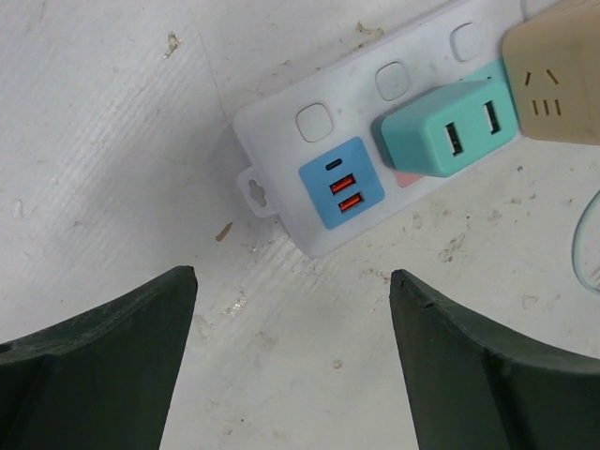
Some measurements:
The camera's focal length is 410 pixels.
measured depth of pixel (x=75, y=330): 86 millimeters.
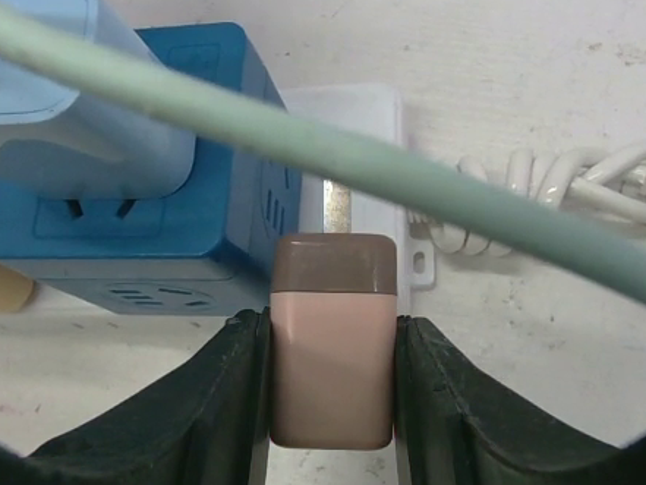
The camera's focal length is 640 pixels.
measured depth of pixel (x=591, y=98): 224 millimeters.
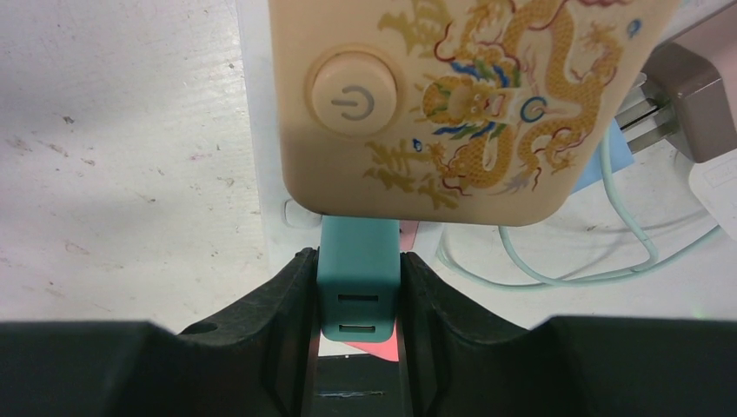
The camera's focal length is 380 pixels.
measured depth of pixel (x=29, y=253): 225 millimeters.
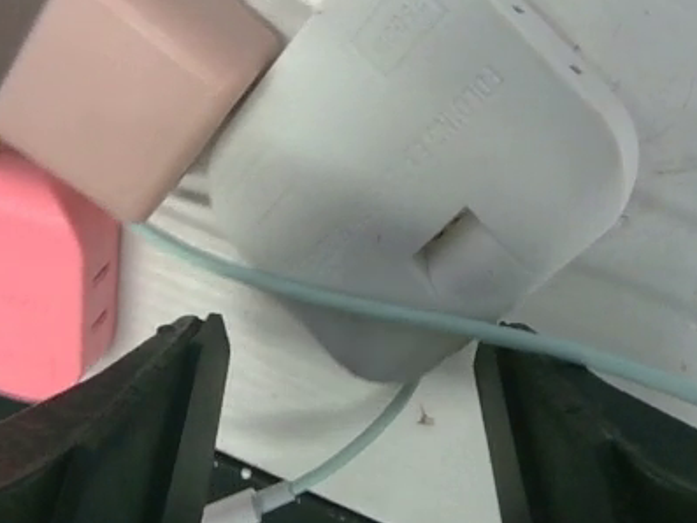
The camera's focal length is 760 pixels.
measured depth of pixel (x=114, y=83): 122 millimeters.
